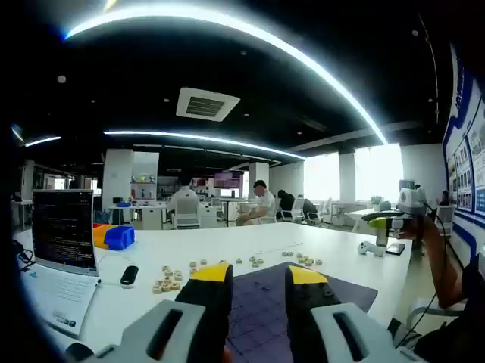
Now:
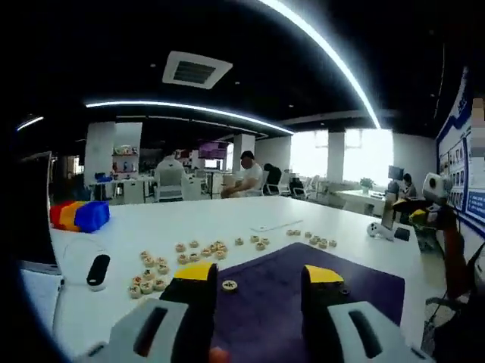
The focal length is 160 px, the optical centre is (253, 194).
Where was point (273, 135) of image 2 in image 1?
[285, 162]
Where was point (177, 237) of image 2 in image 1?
[190, 256]
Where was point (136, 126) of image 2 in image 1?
[153, 156]
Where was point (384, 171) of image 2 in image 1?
[396, 186]
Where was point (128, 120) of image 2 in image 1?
[145, 150]
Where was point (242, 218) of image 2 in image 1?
[246, 243]
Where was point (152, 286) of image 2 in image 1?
[170, 286]
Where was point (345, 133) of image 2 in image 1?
[354, 153]
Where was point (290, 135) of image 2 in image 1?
[302, 161]
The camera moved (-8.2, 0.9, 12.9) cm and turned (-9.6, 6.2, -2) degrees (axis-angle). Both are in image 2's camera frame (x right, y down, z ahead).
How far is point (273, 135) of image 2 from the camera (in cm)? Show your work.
Same point in image 1: (285, 162)
Lens distortion: small
Without the rotation = (285, 162) rotated by (9.6, -6.2, 2) degrees = (270, 135)
Shift in x = 270 - 273 = -3 px, too small to triangulate
Estimated depth ≈ 636.9 cm
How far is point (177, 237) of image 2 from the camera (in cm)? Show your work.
Same point in image 1: (190, 256)
Lens distortion: too large to triangulate
Estimated depth ≈ 44.8 cm
